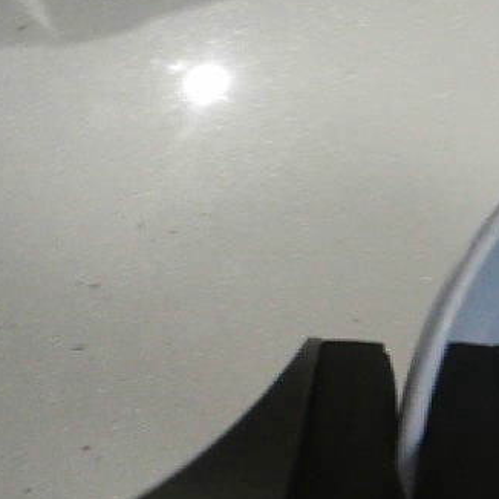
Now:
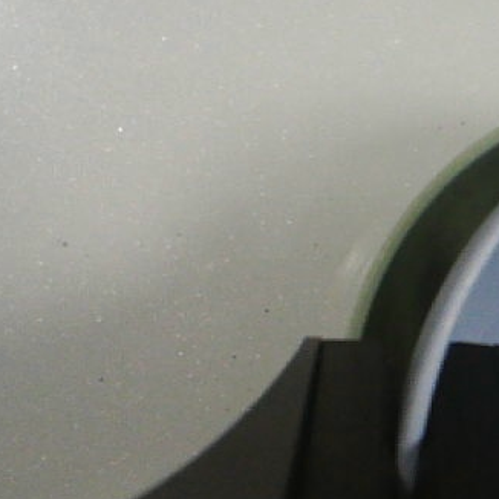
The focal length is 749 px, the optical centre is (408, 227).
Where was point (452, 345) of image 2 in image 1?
on the gripper
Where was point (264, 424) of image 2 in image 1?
on the gripper
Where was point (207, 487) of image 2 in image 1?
on the gripper
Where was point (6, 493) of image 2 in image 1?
out of view
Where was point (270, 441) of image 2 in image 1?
on the gripper
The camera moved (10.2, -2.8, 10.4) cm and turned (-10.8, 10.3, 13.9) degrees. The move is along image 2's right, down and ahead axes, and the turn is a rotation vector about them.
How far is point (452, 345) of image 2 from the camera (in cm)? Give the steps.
Same point in image 1: it moves with the camera, so can't triangulate
Depth by eye ≈ 11.2 cm
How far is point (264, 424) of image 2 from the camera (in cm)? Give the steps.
Same point in image 1: it moves with the camera, so can't triangulate
Depth by eye ≈ 8.7 cm
